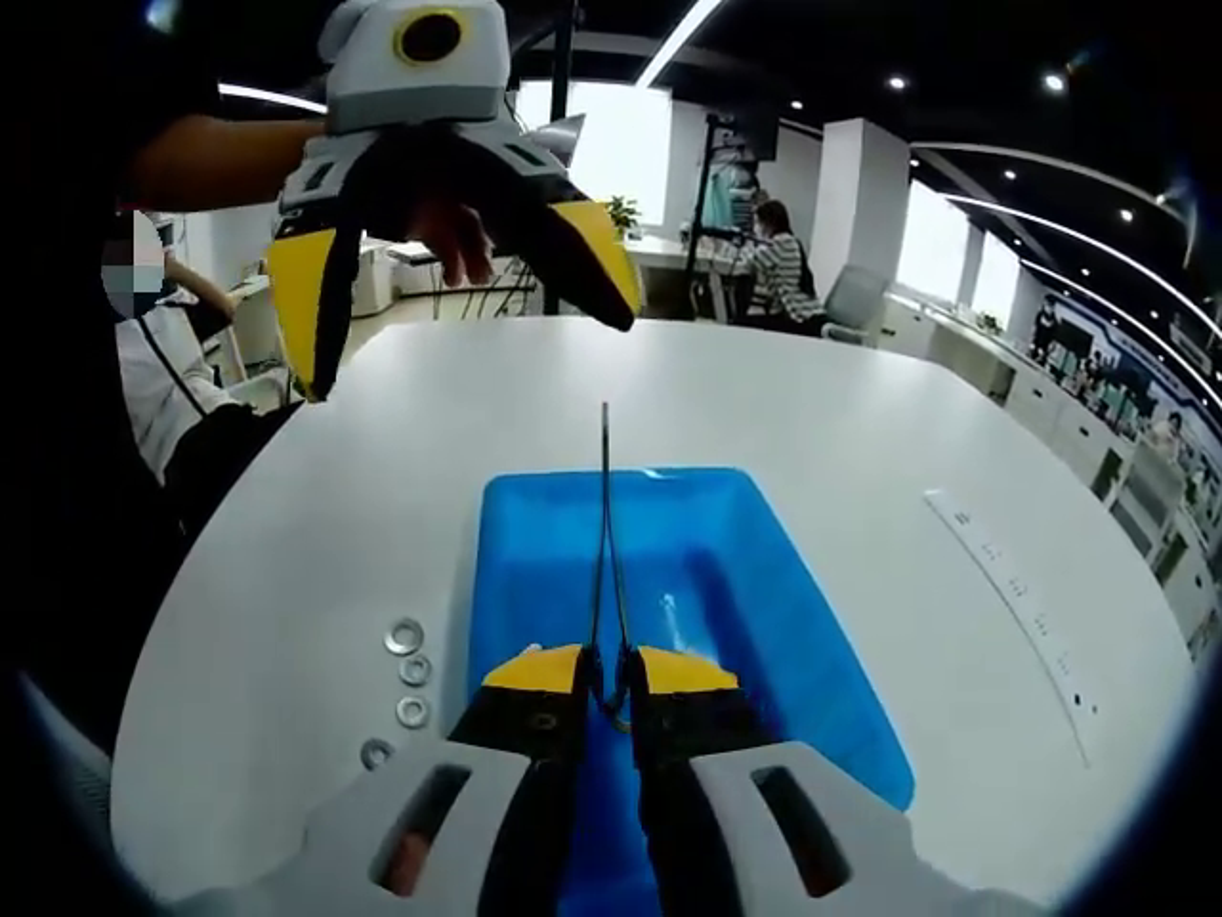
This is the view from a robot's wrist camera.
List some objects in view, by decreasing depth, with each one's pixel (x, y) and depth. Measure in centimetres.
- green potted plant: [625, 213], 256.1 cm
- white cabinet: [905, 329], 230.6 cm
- gray office chair: [854, 308], 169.4 cm
- blue plastic tray: [711, 572], 19.7 cm
- metal washer: [403, 639], 15.3 cm
- metal washer: [415, 671], 14.2 cm
- metal washer: [413, 711], 12.6 cm
- metal washer: [377, 751], 10.8 cm

